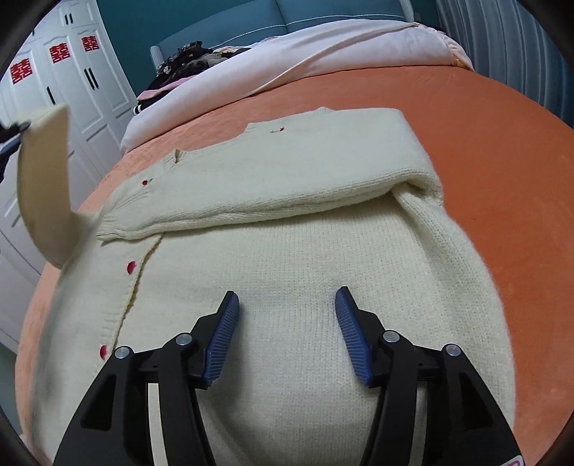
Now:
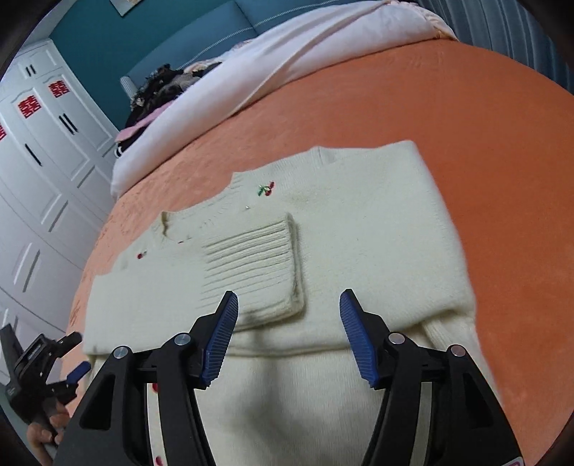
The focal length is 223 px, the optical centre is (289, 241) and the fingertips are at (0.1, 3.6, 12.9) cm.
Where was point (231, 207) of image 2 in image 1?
[244, 142]
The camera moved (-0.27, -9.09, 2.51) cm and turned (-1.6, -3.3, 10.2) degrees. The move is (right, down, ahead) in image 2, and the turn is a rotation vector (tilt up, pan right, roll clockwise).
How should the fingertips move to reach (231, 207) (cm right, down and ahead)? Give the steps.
In image 1: (244, 142)
Lens distortion: too large to triangulate
Estimated depth ≈ 25.5 cm
Right of the camera ≈ -6.8 cm
Down from the camera ≈ -4.0 cm
Offset = (right, down, depth) - fingertips = (-6.8, -4.0, 25.5) - (0.1, 3.6, 12.9) = (-6.9, -7.6, 12.6) cm
Would the fingertips close on that exact spot? no
